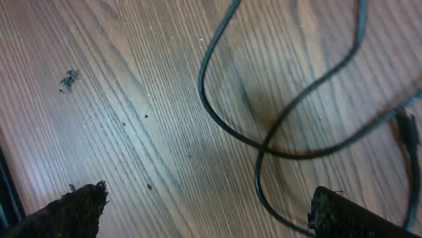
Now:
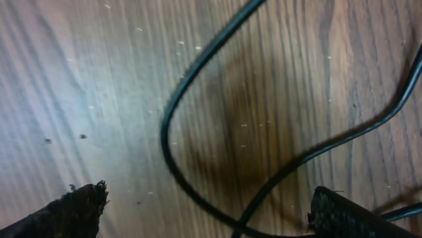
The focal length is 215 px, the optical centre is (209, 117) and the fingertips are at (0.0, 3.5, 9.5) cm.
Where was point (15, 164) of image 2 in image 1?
[104, 145]
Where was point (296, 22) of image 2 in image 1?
[274, 9]
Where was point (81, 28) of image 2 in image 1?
[136, 45]
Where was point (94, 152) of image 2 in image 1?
[154, 125]
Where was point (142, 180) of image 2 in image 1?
[190, 139]
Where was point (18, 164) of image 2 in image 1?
[106, 145]
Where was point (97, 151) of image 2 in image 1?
[157, 124]
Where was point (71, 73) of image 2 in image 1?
[133, 75]
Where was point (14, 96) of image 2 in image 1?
[99, 99]
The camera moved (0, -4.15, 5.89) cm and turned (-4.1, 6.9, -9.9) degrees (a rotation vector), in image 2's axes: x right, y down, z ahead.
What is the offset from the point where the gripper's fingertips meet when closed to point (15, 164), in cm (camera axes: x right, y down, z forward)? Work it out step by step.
In image 1: (104, 145)
Lens distortion: small
Corrected for the turn = (104, 145) rotated by (4.1, -6.9, 9.9) degrees = (68, 109)
Parallax in y = 109 − 164 = -55 px
Pixels from centre = 109 − 117 = -8 px
Depth = (focal length × move down − pixels from centre × move ahead) / parallax = (215 × (-4.15) − (-8) × 5.89) / (-55) = (-892.25 − (-47.12)) / (-55) = -845.13 / (-55) = 15.4 cm
Right of the camera ≈ -14.1 cm
Down from the camera ≈ 3.4 cm
Offset = (right, down, depth) − fingertips = (-14.1, 3.4, 15.4) − (0.0, 3.5, 9.5) = (-14.1, -0.1, 5.9) cm
Is that point where the fingertips would close? no
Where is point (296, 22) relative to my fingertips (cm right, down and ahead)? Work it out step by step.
In image 1: (274, 9)
Lens distortion: small
Corrected for the turn = (274, 9) rotated by (4.1, -6.9, 9.9) degrees = (267, 4)
Parallax in x = 267 − 296 = -29 px
Pixels from centre = 267 − 209 = 58 px
Depth = (focal length × move right − pixels from centre × move ahead) / parallax = (215 × 0 − 58 × 5.89) / (-29) = (0 − 341.62) / (-29) = -341.62 / (-29) = 11.8 cm
Right of the camera = (x − centre x) × depth / focal length = (296 − 209) × 11.8 / 215 = 4.8 cm
Down from the camera = (y − centre y) × depth / focal length = (22 − 117) × 11.8 / 215 = -5.2 cm
Offset = (right, down, depth) − fingertips = (4.8, -5.2, 11.8) − (0.0, 3.5, 9.5) = (4.8, -8.7, 2.3) cm
Is that point where the fingertips would close? no
